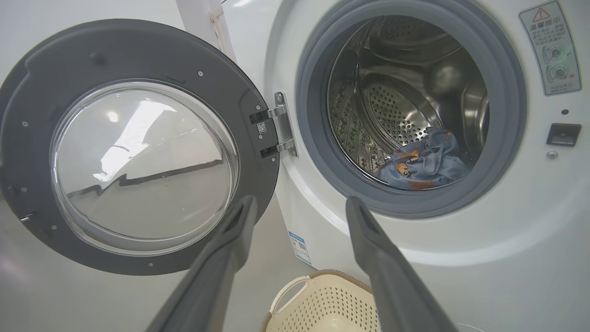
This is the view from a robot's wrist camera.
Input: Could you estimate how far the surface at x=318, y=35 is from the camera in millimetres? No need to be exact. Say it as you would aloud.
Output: Three hundred twenty-four millimetres.
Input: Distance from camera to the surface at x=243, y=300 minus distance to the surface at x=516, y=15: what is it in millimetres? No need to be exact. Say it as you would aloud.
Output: Four hundred thirty-eight millimetres.
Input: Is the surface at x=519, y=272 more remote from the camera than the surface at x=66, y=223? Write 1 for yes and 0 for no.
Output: 0
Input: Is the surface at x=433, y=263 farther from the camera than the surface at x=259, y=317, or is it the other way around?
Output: The surface at x=259, y=317.
